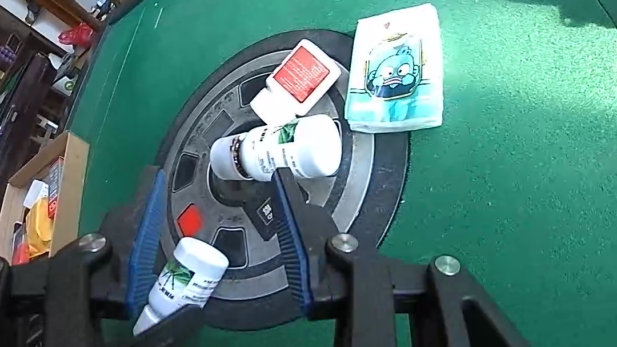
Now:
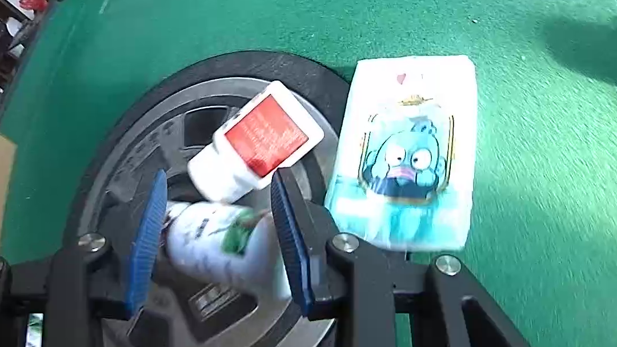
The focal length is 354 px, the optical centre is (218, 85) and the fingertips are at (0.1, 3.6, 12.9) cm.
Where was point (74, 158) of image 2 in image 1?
[149, 138]
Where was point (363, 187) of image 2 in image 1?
[368, 93]
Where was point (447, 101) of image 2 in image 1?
[417, 32]
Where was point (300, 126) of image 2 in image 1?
[323, 63]
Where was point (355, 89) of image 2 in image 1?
[357, 39]
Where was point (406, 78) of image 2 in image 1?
[390, 24]
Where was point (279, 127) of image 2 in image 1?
[309, 65]
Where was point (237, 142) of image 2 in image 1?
[283, 79]
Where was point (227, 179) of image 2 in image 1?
[280, 107]
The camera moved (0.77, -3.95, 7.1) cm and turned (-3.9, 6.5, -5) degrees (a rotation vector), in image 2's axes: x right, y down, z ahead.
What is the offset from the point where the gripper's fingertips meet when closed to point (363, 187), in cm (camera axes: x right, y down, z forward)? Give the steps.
Match in image 1: (368, 93)
Lens distortion: large, but it has little effect on this depth
With the camera's turn undone = (368, 93) rotated by (3.9, -6.5, 5) degrees = (322, 80)
Parallax in y = 80 - 187 = -107 px
Pixels from centre = 80 - 85 = -5 px
Depth = (focal length * move down - pixels from centre * move ahead) / parallax = (354 * (-3.95) - (-5) * 7.1) / (-107) = (-1398.3 - (-35.5)) / (-107) = -1362.8 / (-107) = 12.7 cm
Right of the camera ~ 5.7 cm
Down from the camera ~ 4.1 cm
Offset = (right, down, depth) - fingertips = (5.7, 4.1, 12.7) - (0.1, 3.6, 12.9) = (5.6, 0.5, -0.2) cm
Is that point where the fingertips would close? no
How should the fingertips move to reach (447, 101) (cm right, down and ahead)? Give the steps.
Match in image 1: (417, 32)
Lens distortion: too large to triangulate
Estimated depth ~ 11.5 cm
Right of the camera ~ 8.8 cm
Down from the camera ~ 0.6 cm
Offset = (right, down, depth) - fingertips = (8.8, 0.6, 11.5) - (0.1, 3.6, 12.9) = (8.7, -3.0, -1.4) cm
Is that point where the fingertips would close? no
